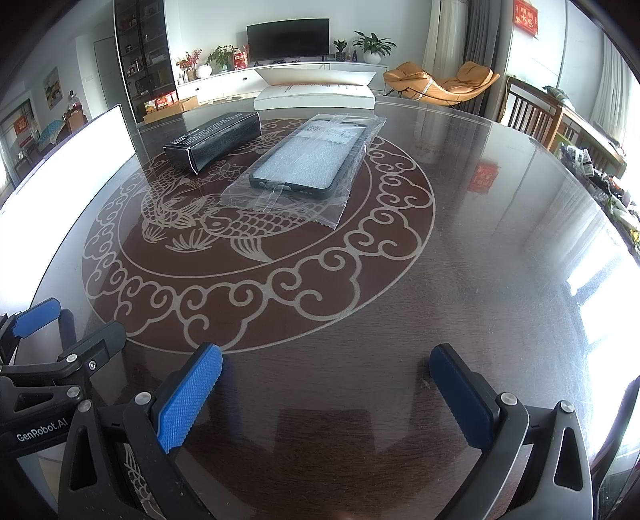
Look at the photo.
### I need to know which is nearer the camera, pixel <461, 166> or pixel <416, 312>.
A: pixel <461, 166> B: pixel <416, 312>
B: pixel <416, 312>

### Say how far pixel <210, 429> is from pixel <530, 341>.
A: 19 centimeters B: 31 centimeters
A: 19 centimeters

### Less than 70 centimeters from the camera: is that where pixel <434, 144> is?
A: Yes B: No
A: Yes

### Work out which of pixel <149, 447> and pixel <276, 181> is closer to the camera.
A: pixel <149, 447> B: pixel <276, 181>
A: pixel <149, 447>

